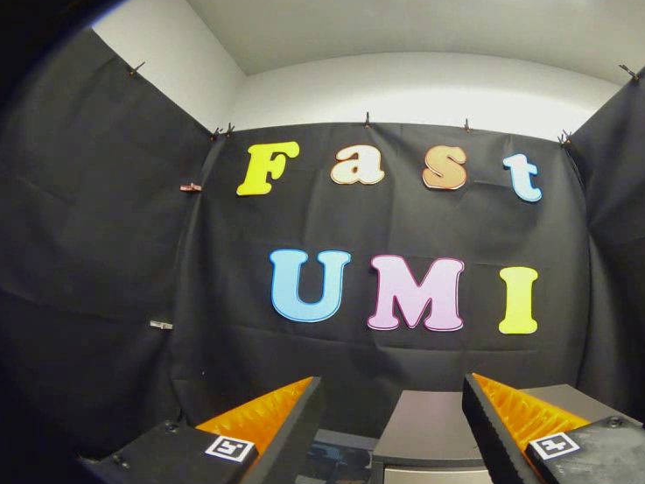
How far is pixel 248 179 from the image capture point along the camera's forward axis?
50.40 inches

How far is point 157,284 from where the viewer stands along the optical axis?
1083mm

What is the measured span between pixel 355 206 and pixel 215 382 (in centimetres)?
102.2

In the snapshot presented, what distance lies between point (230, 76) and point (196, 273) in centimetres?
165.7

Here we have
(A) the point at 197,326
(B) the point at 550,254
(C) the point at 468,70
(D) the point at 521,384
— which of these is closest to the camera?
(D) the point at 521,384

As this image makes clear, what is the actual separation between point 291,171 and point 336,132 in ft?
1.013

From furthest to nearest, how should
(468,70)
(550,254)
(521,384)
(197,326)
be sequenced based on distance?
(468,70) > (197,326) > (550,254) > (521,384)

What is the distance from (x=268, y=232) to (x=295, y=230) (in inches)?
4.61

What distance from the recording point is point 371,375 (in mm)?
892

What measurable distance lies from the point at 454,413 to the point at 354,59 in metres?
2.164

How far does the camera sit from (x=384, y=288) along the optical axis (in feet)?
3.255

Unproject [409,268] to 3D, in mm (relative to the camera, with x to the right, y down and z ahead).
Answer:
(311, 109, 998)

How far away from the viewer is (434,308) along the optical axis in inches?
36.45

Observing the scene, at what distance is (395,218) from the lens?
1076 mm

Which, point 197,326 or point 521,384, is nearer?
point 521,384

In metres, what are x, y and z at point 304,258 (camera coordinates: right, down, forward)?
(-0.069, 0.071, 1.095)

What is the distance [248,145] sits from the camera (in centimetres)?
136.7

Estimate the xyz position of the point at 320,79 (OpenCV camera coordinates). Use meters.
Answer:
(-0.090, -1.194, 1.575)

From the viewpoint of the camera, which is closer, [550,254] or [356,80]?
[550,254]

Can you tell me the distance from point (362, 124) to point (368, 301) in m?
0.944

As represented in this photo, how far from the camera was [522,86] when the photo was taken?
3.866 ft

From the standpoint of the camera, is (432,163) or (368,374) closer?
(368,374)

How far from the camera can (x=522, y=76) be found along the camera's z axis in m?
1.205
